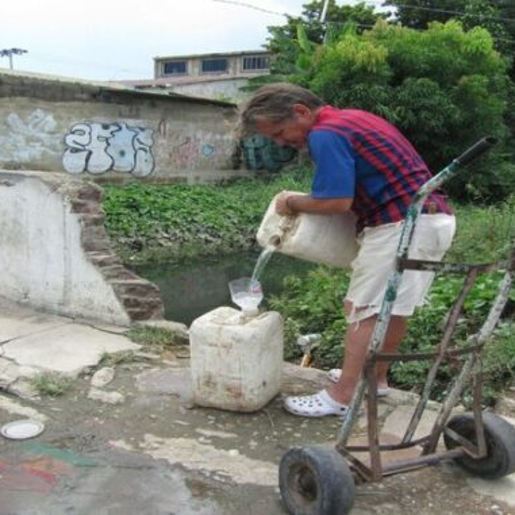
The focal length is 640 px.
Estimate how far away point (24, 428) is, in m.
2.90
